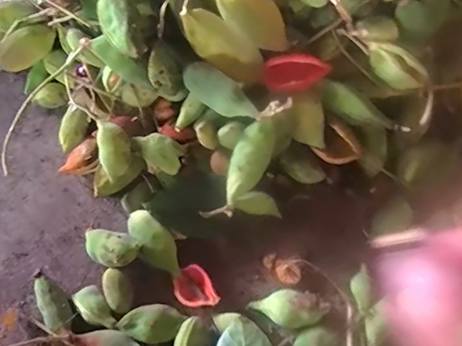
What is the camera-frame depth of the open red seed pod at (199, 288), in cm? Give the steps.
Opposite edges: (189, 264), (211, 306)
True span parallel to the image plane ≈ 5.2 cm
Span in pixels = √((211 − 189)² + (306 − 264)²) = 47 px
Focal length ≈ 430 px
Depth = focal length × true span ÷ span in pixels = 430 × 5.2 ÷ 47 = 47.6 cm
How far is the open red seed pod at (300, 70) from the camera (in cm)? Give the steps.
Opposite edges: (262, 72), (330, 71)
True span parallel to the image plane ≈ 7.3 cm
Span in pixels = √((330 − 262)² + (72 − 71)²) = 68 px
Depth = focal length × true span ÷ span in pixels = 430 × 7.3 ÷ 68 = 46.2 cm
